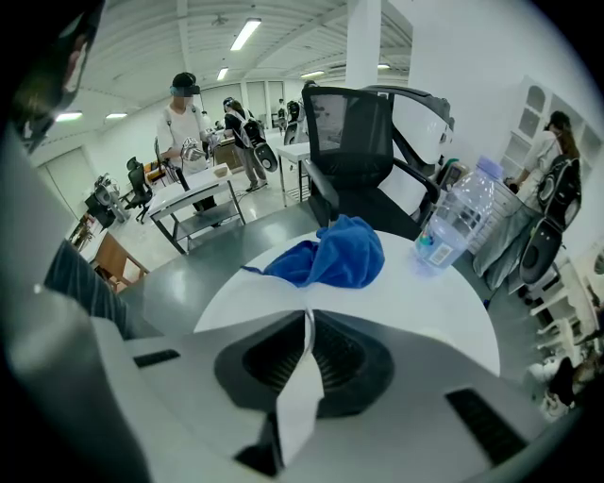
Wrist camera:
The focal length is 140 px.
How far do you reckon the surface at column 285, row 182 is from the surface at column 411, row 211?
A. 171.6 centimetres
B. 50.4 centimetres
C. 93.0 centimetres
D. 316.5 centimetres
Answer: A
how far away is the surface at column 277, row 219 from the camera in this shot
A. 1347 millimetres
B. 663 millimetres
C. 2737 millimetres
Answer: A
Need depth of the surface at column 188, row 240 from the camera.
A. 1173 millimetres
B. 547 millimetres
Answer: A
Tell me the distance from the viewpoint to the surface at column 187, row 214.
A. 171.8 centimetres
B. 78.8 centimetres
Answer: A
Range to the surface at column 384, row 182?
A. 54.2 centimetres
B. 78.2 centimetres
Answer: B
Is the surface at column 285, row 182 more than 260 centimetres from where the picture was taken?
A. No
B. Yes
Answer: A
